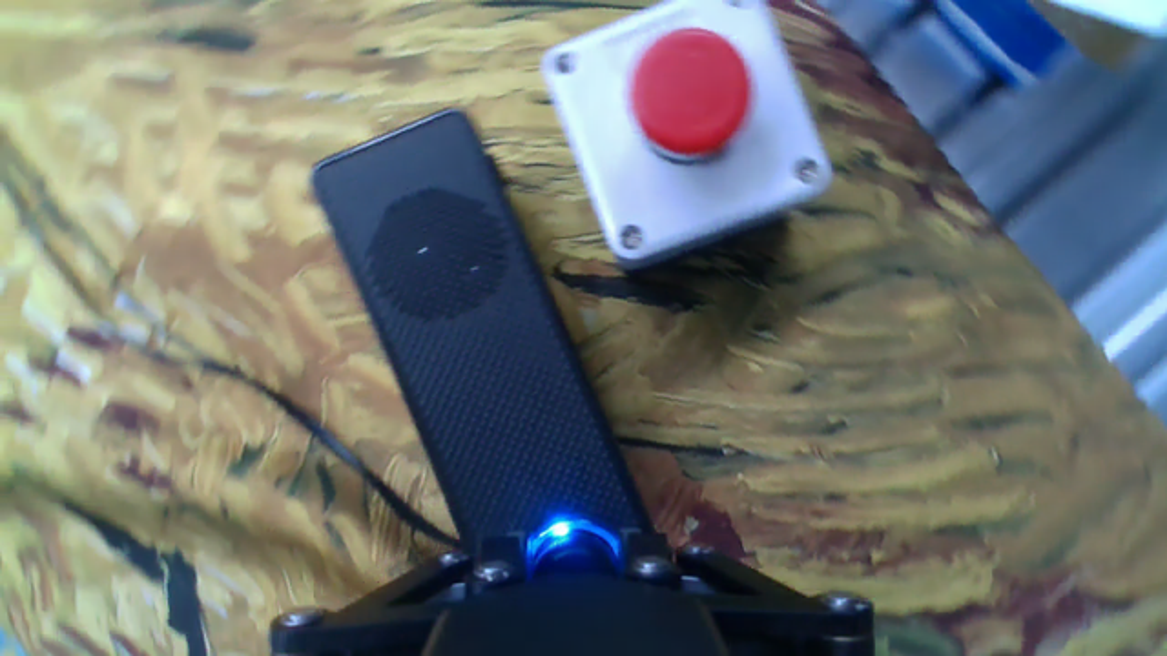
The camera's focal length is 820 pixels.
> What distance separates the red push button from the camera in mm? Format: JSON
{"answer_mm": 223}
> Exceeds 70 mm in width: the red push button? Format: JSON
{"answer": false}
> depth of the speaker near (500, 398)
(in mm) Format: JSON
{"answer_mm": 267}
> what's the real distance the speaker near (500, 398) to the red push button near (690, 75)
(in mm) Format: JSON
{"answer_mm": 116}
